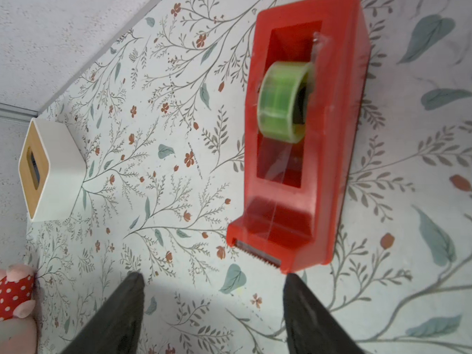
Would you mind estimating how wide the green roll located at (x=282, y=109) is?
2.6 centimeters.
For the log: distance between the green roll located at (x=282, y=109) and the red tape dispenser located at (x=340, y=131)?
3.9 centimeters.
